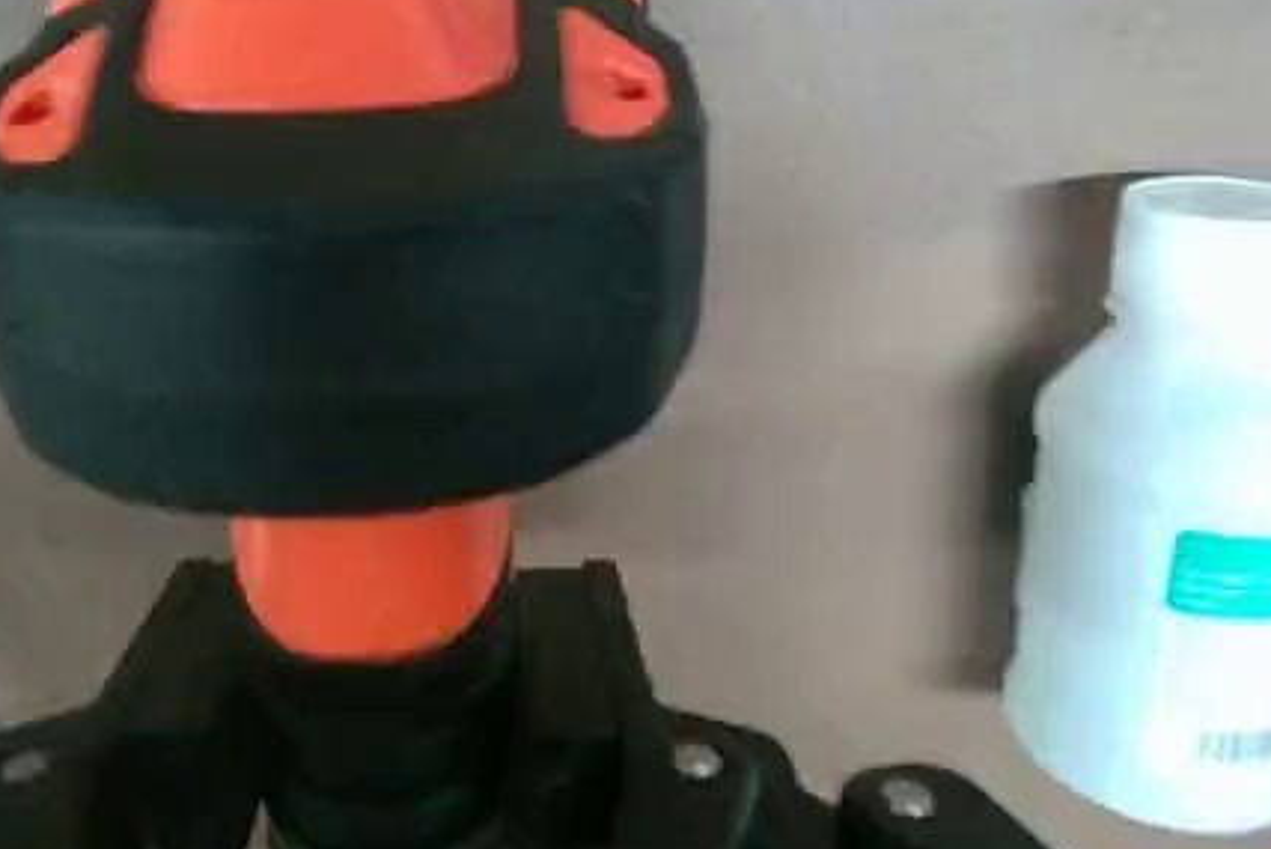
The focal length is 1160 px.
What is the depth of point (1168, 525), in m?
0.171
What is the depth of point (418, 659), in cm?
11.1
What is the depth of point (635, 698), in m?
0.112
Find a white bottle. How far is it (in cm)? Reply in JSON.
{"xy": [1192, 516], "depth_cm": 16.9}
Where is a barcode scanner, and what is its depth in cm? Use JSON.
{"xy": [376, 126], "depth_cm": 8.0}
